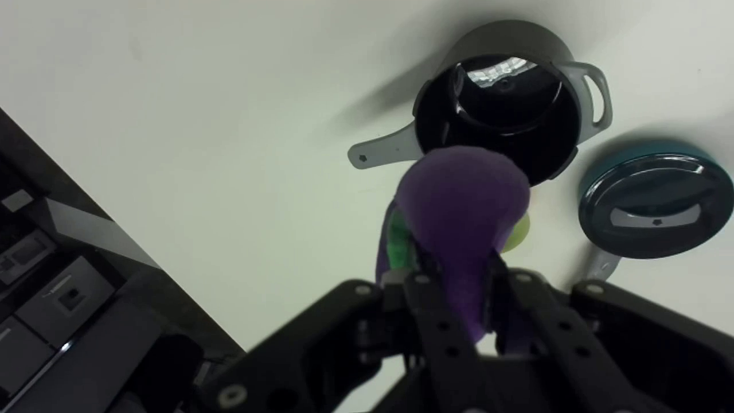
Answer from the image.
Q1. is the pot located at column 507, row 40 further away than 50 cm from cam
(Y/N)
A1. N.

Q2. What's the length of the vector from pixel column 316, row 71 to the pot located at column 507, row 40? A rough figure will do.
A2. 19 cm.

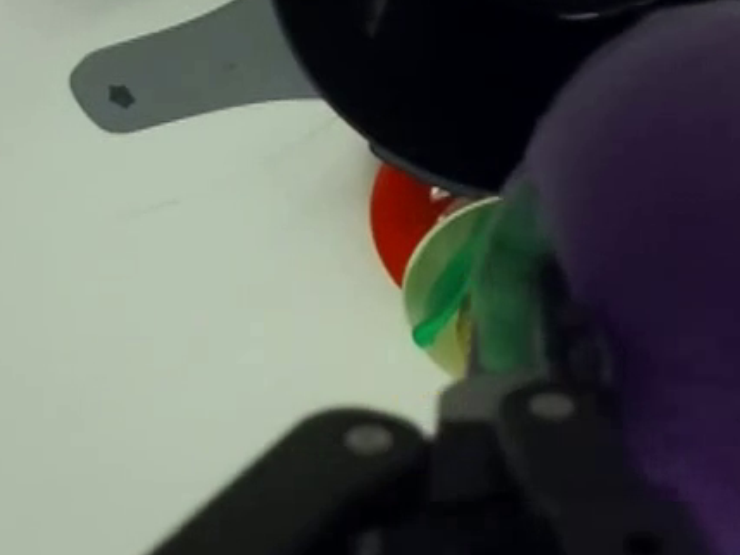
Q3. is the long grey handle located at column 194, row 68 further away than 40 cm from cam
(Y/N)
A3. N.

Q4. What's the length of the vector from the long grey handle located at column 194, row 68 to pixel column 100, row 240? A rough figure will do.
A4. 15 cm.

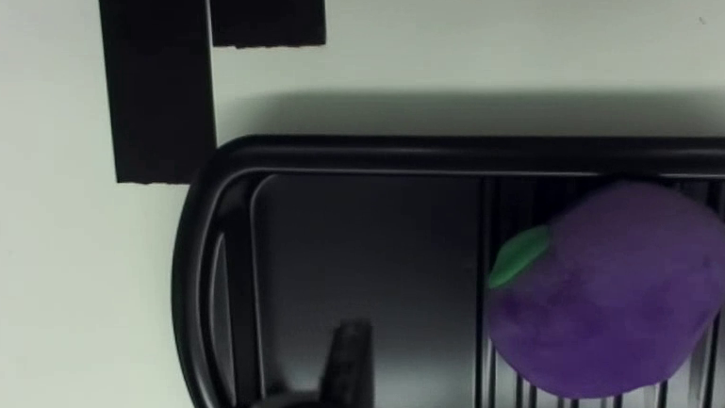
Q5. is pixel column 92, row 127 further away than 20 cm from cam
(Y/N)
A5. Y.

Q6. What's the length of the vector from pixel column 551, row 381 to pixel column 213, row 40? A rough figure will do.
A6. 20 cm.

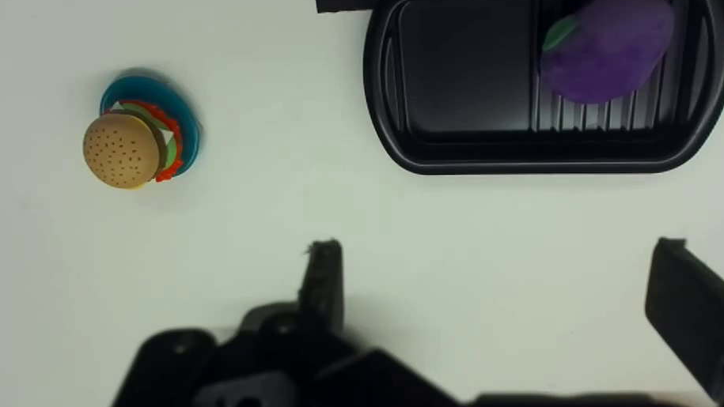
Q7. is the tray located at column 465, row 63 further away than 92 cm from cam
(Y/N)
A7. N.

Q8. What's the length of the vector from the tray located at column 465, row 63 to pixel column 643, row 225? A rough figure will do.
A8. 21 cm.

